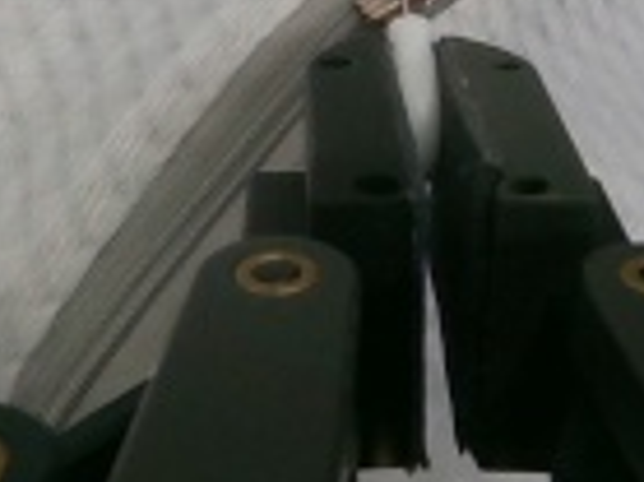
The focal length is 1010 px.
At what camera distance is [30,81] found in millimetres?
122

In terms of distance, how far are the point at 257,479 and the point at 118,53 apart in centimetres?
7.9

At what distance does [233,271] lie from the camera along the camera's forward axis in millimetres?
78

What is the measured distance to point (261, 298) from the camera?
7.5 centimetres

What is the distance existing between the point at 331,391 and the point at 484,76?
4.8cm

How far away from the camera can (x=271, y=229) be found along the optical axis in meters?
0.09

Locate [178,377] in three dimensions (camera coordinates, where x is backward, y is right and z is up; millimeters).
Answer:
(-67, -9, -9)

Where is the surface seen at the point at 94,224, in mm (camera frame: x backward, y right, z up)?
(-113, -25, 2)

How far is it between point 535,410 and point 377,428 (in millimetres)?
13

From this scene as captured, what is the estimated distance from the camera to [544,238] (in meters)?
0.08

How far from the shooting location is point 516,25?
18.3 cm

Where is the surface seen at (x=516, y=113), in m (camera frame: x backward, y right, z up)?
(-0.094, 0.018, 0.012)

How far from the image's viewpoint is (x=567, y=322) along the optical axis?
0.08m

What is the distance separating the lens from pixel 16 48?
0.12 meters

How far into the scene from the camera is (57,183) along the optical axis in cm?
11.5
